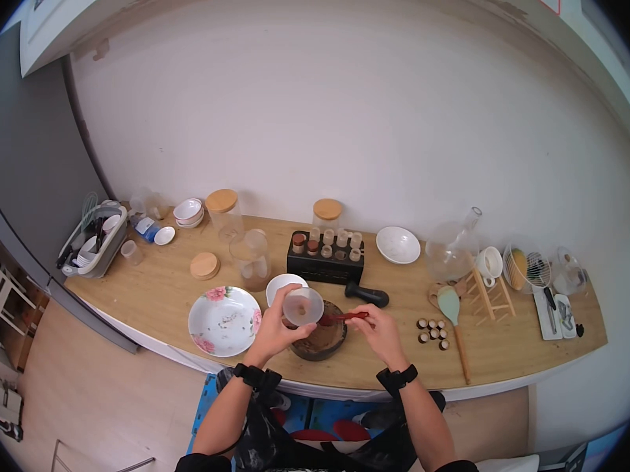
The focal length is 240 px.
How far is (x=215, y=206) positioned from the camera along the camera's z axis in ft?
2.202

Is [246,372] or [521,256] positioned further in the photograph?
[521,256]

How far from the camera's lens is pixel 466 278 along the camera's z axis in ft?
2.279

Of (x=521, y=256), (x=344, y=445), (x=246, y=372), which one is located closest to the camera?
(x=246, y=372)

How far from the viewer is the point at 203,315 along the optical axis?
57.9 cm

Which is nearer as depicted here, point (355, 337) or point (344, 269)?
point (355, 337)

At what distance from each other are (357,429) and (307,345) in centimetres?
48.4

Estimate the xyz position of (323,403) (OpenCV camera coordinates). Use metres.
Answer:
(0.045, 0.780, 0.931)

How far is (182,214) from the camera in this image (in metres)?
0.765

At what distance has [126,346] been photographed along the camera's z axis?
3.514 feet

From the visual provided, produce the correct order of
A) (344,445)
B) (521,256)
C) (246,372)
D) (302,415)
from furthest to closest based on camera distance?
(302,415) → (521,256) → (344,445) → (246,372)

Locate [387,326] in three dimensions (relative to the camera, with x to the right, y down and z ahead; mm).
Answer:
(128, 160, 394)

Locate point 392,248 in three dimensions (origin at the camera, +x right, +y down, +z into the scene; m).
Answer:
(0.255, 0.040, 0.771)

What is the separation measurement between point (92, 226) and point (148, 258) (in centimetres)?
37.8

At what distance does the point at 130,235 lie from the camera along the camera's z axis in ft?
2.475

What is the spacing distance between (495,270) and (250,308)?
782 mm

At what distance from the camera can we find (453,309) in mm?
608

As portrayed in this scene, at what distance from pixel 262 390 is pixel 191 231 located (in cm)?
63.3

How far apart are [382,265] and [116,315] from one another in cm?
88.1

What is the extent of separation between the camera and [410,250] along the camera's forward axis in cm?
73.9

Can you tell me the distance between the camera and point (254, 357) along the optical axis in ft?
1.205

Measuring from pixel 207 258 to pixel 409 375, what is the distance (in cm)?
63.7

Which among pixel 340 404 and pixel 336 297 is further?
pixel 340 404
